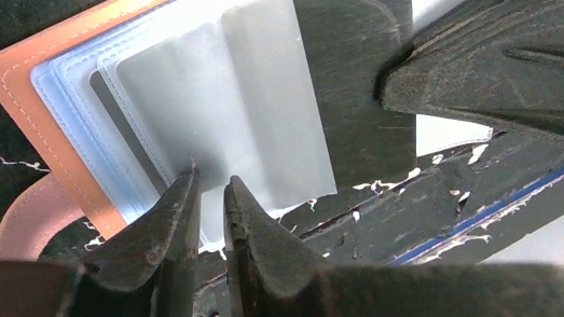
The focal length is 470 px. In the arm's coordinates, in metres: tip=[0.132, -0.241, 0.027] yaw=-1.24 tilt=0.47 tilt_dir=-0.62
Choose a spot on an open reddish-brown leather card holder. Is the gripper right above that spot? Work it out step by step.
Open reddish-brown leather card holder: pixel (11, 78)
Where the gripper would land: (205, 174)
Error right in the image ~ -0.049 m
Error up in the image ~ 0.042 m
Image right, in the arm's axes = (cos(yaw), sin(yaw)) = (cos(-1.24), sin(-1.24)) = (0.325, -0.946)
Image up, in the arm's axes = (-sin(yaw), cos(yaw)) = (0.946, 0.325)
Move = error right * image right + error up * image up = -0.049 * (0.325, -0.946) + 0.042 * (0.946, 0.325) = (0.024, 0.060) m
Goal = tip + move = (0.132, -0.241) + (0.024, 0.060) = (0.156, -0.181) m
Distance to move = sqrt(0.024**2 + 0.060**2) = 0.065 m
Lined up (within 0.02 m)? 0.065 >= 0.02, so no
